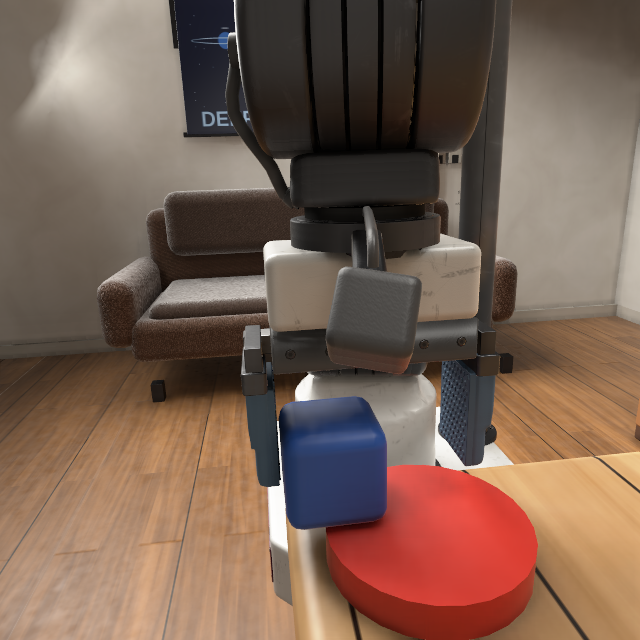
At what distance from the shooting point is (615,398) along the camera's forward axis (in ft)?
7.961

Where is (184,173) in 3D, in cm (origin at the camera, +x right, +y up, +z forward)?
(-86.2, 93.2, 314.5)

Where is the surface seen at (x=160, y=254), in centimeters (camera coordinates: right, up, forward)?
(-97.1, 39.9, 301.0)

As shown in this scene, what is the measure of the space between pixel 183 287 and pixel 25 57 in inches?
63.98

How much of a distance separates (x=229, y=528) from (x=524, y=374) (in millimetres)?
1866

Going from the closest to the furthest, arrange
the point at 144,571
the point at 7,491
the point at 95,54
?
the point at 144,571 → the point at 7,491 → the point at 95,54

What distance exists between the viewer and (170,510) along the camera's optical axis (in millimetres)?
1713

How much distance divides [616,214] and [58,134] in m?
3.796

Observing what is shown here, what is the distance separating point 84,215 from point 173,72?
41.04 inches

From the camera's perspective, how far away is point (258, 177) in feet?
10.523

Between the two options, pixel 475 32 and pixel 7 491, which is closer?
pixel 475 32

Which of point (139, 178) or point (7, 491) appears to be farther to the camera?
point (139, 178)

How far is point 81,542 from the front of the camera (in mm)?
1575

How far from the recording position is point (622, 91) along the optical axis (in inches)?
131.80

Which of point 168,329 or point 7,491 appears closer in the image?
point 7,491

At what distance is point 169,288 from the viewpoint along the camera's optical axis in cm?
283.6

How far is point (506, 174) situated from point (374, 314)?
364.9cm

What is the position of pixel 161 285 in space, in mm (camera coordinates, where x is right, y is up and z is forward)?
(-983, 214, 3066)

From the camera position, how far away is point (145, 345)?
2.430 metres

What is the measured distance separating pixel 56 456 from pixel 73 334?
1.451 m

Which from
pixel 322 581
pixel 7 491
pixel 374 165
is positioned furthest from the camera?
pixel 7 491

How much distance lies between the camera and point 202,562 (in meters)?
1.475

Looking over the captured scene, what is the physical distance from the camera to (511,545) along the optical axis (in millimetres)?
225
